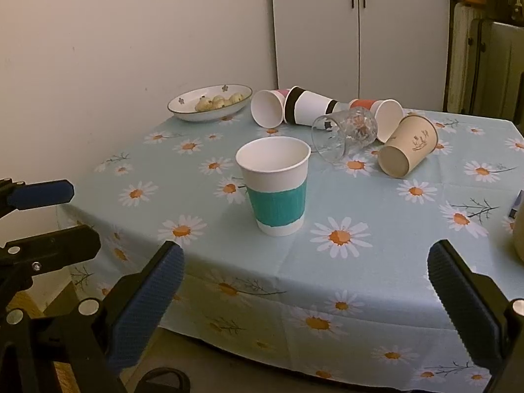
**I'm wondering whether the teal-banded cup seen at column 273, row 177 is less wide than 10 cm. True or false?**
true

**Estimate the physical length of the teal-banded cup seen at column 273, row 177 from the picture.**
11 cm

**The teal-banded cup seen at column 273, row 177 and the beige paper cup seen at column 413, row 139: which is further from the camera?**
the beige paper cup

